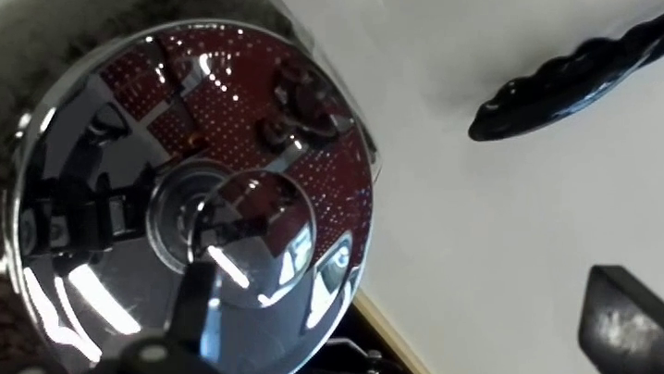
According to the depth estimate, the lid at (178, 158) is 210 millimetres from the camera.
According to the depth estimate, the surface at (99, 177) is 196 millimetres from the camera.
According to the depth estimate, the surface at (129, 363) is 108 millimetres from the camera.
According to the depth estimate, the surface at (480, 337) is 495 millimetres from the camera.
